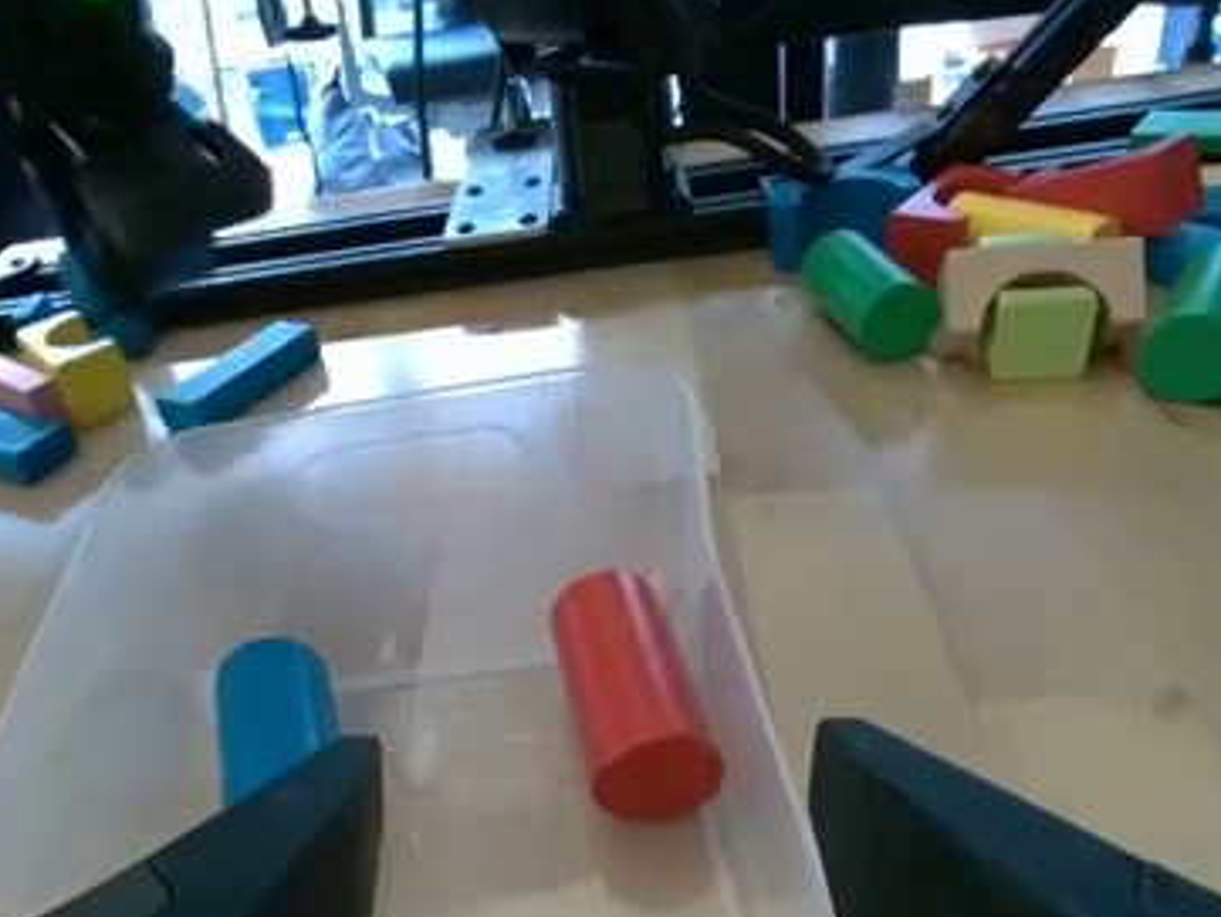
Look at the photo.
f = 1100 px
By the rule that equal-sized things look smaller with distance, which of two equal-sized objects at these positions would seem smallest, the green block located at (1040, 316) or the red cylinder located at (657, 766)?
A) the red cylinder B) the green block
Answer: B)
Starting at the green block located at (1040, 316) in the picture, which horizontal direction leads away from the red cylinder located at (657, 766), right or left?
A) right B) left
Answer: A)
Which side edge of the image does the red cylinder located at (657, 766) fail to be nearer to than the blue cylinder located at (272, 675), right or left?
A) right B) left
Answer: B)
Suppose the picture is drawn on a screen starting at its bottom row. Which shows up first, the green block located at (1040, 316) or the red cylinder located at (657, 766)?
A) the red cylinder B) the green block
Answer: A)
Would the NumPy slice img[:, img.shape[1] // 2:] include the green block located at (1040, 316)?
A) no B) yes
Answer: B)
